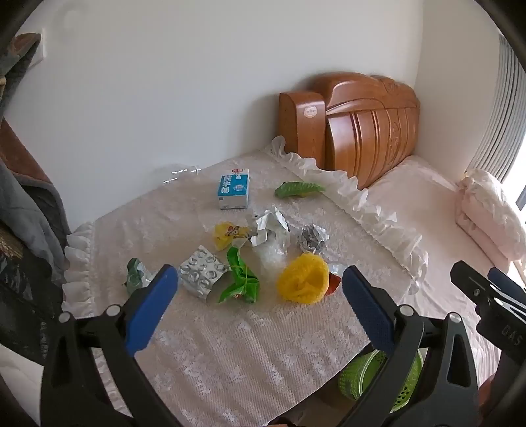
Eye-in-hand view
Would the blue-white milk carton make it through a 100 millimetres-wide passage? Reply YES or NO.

YES

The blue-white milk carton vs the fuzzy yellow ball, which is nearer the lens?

fuzzy yellow ball

